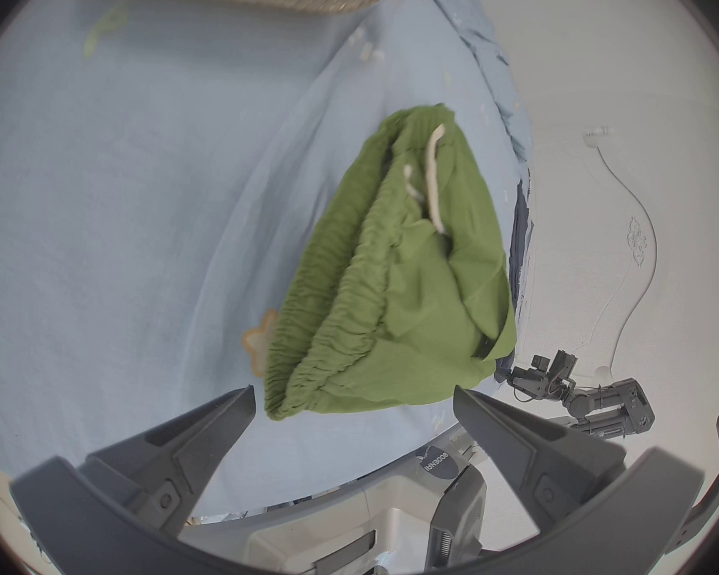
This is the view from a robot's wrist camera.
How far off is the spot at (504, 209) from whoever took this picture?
The distance between the lens and the spot at (504, 209) is 481 millimetres.
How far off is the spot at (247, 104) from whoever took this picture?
The distance between the lens and the spot at (247, 104) is 87 millimetres.
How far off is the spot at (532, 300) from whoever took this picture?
The distance between the lens and the spot at (532, 300) is 825 millimetres.
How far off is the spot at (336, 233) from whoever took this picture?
The distance between the lens and the spot at (336, 233) is 111 millimetres.
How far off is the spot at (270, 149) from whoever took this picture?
The distance between the lens and the spot at (270, 149) is 102 millimetres.
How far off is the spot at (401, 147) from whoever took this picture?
The distance between the lens and the spot at (401, 147) is 125 millimetres.
